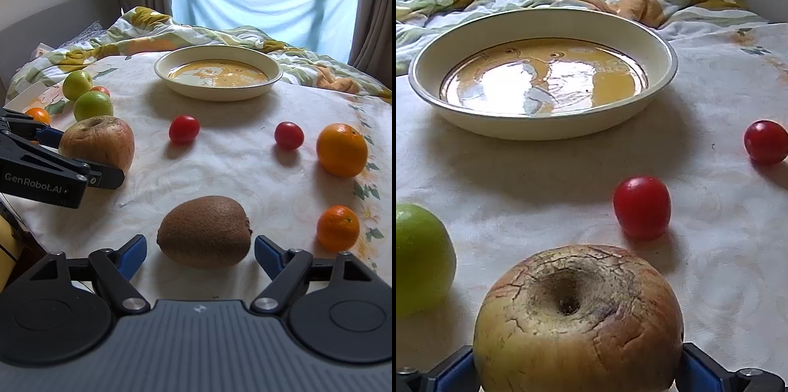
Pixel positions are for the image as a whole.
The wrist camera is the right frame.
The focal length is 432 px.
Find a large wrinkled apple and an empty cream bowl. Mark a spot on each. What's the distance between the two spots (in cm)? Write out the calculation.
Large wrinkled apple: pixel (579, 343), depth ≈ 11.3 cm
Empty cream bowl: pixel (543, 75), depth ≈ 31.5 cm
Offset in the image plane ≈ 16.7 cm
Depth offset = 31.5 - 11.3 = 20.2 cm
Distance = sqrt(offset in the image plane^2 + depth offset^2) = sqrt(16.7^2 + 20.2^2) = 26.2 cm
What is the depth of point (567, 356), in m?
0.112
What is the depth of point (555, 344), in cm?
11.4
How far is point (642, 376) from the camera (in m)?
0.115
